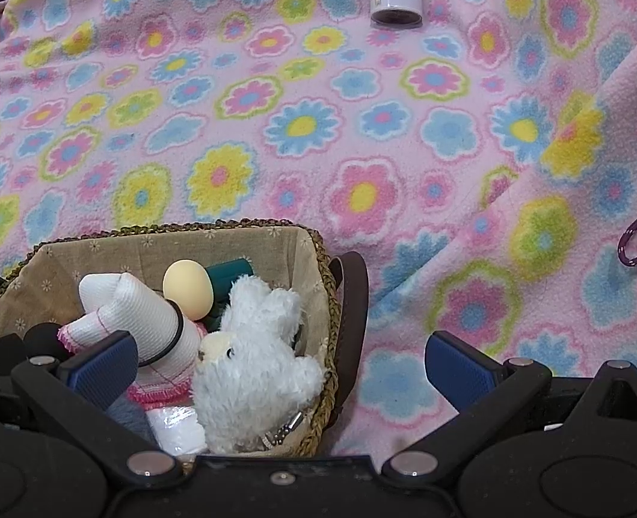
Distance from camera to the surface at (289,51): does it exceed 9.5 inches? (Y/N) Y
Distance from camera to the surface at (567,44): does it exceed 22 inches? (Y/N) N
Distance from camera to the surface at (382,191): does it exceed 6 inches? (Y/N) Y
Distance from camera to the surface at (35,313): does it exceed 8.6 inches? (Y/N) Y
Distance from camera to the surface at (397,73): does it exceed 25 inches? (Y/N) N
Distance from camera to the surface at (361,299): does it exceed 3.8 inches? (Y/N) Y
